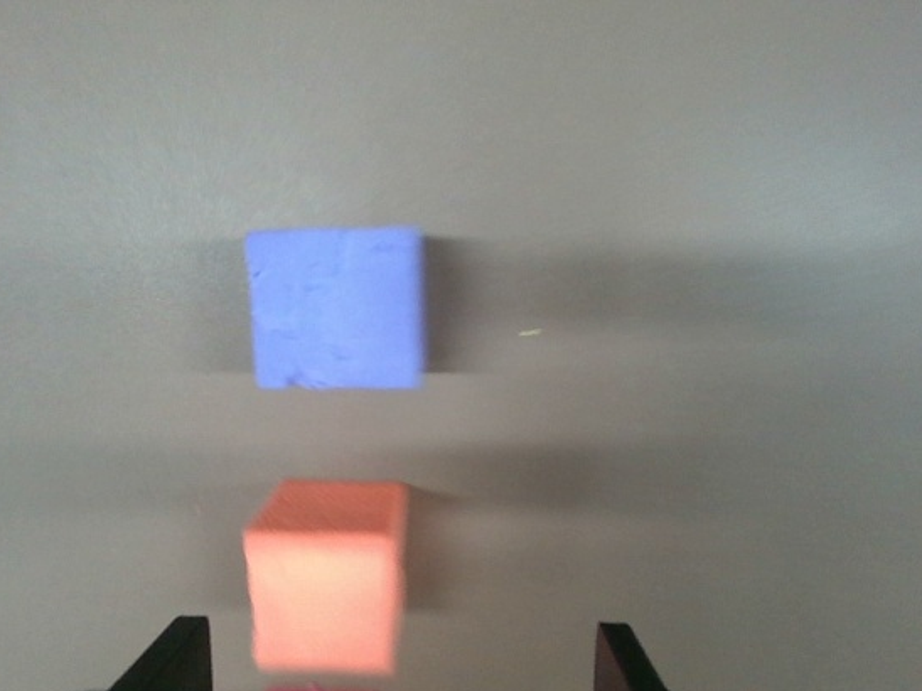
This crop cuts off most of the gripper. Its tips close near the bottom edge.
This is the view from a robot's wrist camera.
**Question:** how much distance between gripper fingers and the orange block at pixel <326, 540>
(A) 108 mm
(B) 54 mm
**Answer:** (A) 108 mm

